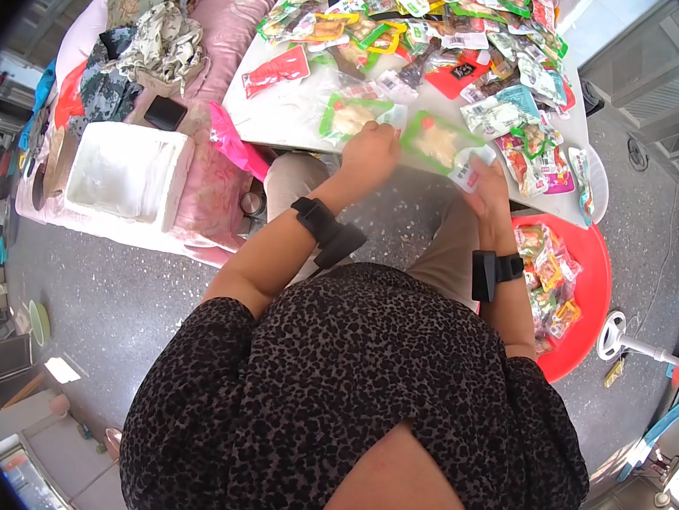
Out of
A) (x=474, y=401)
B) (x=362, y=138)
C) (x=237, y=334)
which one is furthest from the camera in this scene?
(x=362, y=138)

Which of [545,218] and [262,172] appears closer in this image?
[262,172]

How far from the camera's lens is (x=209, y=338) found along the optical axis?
0.622 ft

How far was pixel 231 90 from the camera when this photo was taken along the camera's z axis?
442mm

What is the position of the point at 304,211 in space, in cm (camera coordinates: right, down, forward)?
(-4.2, -5.3, 32.1)

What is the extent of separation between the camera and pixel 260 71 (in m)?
0.419

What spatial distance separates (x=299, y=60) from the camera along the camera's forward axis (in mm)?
405

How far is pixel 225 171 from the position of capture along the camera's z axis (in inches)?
24.23

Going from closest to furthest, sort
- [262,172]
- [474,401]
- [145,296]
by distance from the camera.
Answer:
[474,401] → [262,172] → [145,296]

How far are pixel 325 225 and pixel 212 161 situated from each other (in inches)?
15.66

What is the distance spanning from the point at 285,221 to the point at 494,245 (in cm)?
28.9

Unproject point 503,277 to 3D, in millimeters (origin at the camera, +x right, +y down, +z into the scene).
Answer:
(229, 32, 326)

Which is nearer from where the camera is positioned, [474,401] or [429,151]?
[474,401]

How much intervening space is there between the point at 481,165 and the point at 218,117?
0.479 meters

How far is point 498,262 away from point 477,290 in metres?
0.053

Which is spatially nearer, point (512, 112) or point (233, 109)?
point (512, 112)

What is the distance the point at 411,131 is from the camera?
0.380 metres

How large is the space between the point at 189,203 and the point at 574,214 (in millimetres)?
812

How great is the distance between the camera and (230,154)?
450mm

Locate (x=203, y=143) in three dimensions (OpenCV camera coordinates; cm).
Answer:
(-30.7, -24.9, 51.1)

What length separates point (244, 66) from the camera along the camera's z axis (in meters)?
0.436

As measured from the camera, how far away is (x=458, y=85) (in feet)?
1.270

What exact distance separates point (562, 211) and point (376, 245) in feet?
1.941
